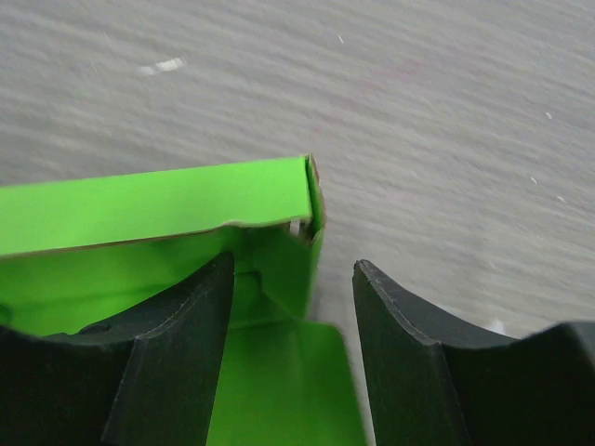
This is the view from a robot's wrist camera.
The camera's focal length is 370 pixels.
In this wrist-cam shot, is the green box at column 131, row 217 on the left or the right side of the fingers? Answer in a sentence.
The green box at column 131, row 217 is positioned to the gripper's left.
